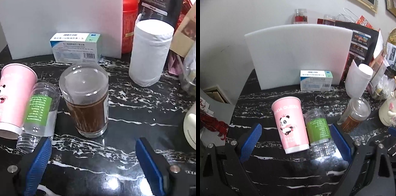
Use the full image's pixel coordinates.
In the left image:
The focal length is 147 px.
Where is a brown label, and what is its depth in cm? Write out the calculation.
Location: (87, 118)
Endpoints: (73, 119), (106, 110)
Apparent span = sqrt((106 - 73)**2 + (119 - 110)**2) = 34 px
True span ~ 4.9 cm
Distance = focal length * true span / apparent span = 147 * 4.9 / 34 = 21.2 cm
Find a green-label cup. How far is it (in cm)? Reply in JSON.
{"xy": [39, 114], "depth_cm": 22.4}
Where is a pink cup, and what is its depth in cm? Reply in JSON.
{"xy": [13, 92], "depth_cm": 24.3}
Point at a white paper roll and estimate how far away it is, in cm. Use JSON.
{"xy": [150, 52], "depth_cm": 24.2}
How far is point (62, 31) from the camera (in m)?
0.35
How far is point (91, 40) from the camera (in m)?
0.32
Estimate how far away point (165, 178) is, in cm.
6.8
